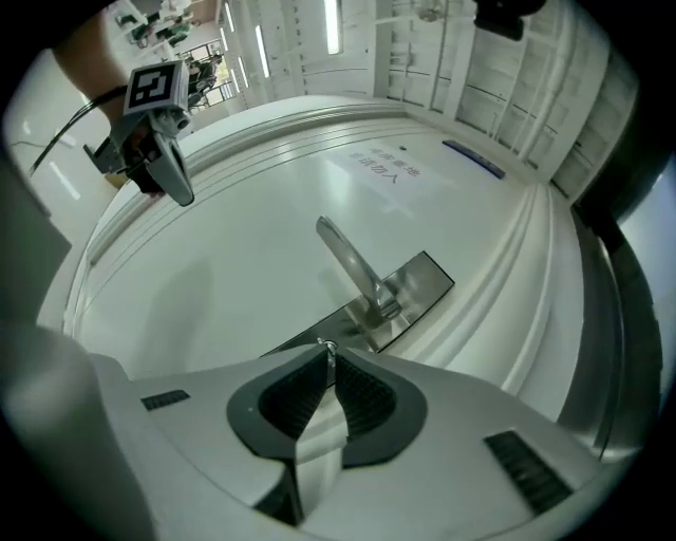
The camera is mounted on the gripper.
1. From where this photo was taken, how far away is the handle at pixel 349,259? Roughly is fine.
About 16 cm.
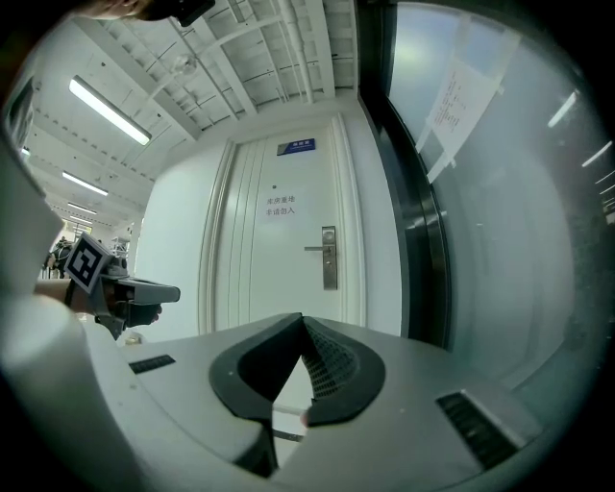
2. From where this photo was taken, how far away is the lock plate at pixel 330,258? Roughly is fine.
About 76 cm.
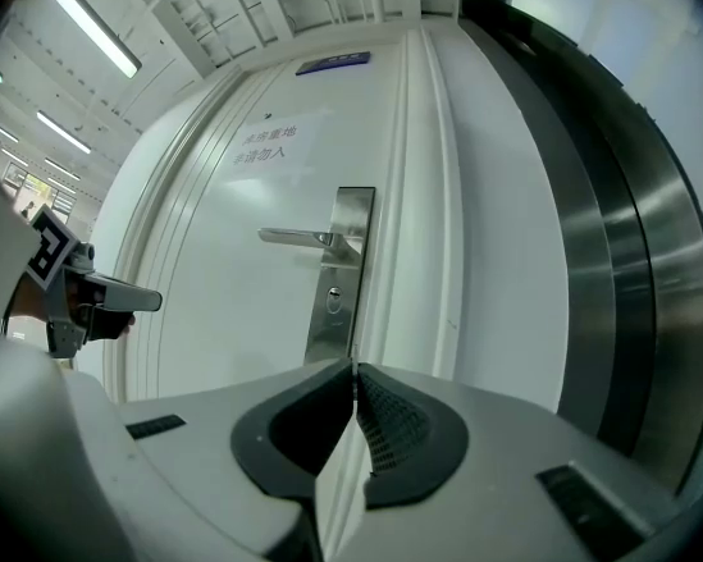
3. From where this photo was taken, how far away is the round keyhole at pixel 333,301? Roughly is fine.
About 30 cm.
